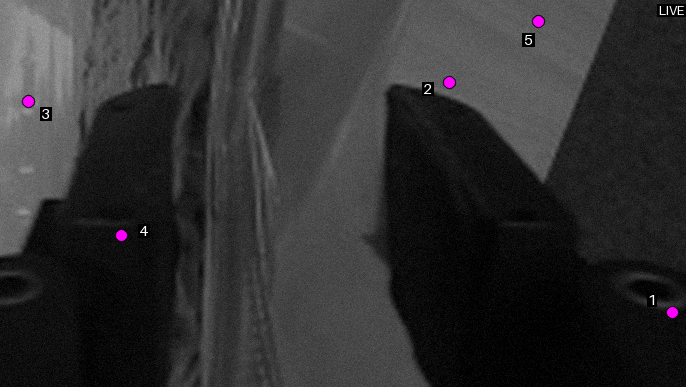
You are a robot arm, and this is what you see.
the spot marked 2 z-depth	36 centimetres
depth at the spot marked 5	37 centimetres
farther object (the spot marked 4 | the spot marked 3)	The spot marked 3
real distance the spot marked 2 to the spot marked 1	29 centimetres
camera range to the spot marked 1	7 centimetres
